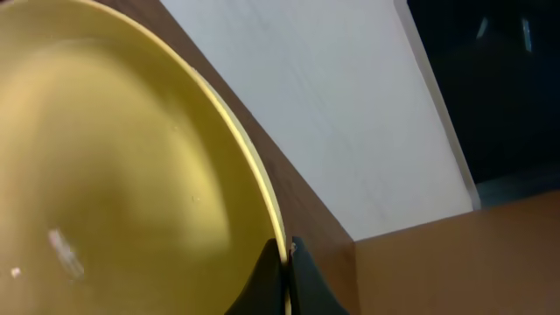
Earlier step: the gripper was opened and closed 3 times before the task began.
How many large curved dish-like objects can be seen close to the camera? Just one
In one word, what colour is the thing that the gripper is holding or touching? Yellow
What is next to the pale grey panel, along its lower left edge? A brown surface
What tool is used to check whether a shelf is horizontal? A spirit level
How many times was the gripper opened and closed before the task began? 3 times
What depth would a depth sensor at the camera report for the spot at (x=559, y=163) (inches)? About 27.2 inches.
